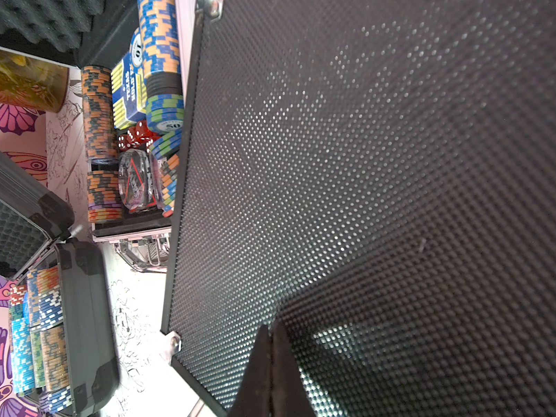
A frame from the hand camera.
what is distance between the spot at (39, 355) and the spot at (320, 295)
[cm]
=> 43.8 centimetres
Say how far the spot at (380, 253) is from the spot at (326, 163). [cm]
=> 3.4 centimetres
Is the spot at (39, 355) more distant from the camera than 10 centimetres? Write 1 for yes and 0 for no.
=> 1
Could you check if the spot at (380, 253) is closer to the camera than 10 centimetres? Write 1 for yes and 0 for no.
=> 1
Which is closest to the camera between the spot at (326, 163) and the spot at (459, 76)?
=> The spot at (459, 76)
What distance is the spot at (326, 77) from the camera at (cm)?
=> 8.6 centimetres
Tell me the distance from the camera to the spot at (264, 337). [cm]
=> 8.5 centimetres
